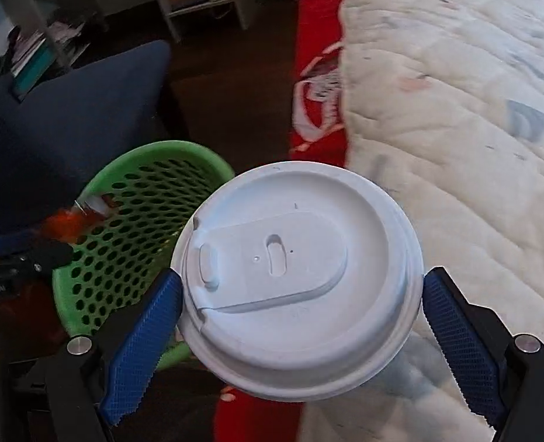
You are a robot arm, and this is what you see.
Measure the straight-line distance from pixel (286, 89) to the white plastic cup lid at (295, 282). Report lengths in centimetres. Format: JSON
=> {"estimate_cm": 114.6}
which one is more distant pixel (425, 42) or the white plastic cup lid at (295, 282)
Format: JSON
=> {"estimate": "pixel (425, 42)"}
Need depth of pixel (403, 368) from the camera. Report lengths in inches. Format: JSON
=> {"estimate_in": 6.7}
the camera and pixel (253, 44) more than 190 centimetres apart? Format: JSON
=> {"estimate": false}
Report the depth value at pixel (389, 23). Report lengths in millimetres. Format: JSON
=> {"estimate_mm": 346}
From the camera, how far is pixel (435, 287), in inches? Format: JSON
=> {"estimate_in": 4.0}
